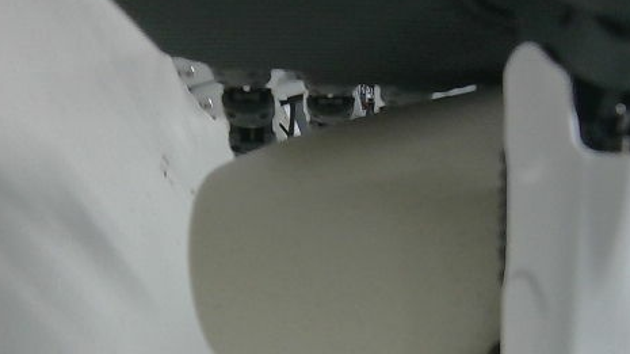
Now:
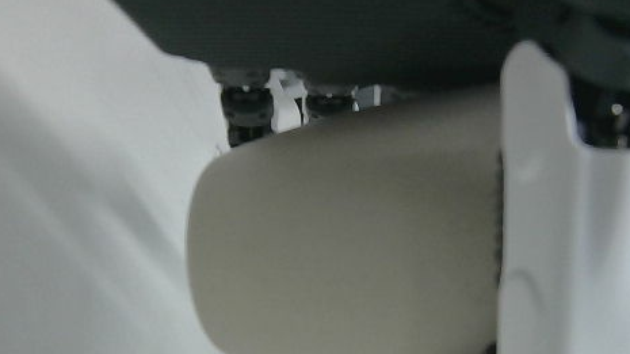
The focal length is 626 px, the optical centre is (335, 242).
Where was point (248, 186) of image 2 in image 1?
moved
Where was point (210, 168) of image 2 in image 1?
moved
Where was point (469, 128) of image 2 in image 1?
moved
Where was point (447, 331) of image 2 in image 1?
moved
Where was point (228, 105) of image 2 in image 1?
on the gripper
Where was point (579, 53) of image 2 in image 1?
on the gripper
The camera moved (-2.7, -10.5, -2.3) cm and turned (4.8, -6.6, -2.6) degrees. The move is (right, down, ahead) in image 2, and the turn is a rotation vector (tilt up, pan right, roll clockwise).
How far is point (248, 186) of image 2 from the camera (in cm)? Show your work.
Same point in image 1: it moved, so can't triangulate
Depth by eye ≈ 12.6 cm
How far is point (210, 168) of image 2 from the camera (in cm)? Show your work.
Same point in image 1: it moved, so can't triangulate
Depth by eye ≈ 13.8 cm
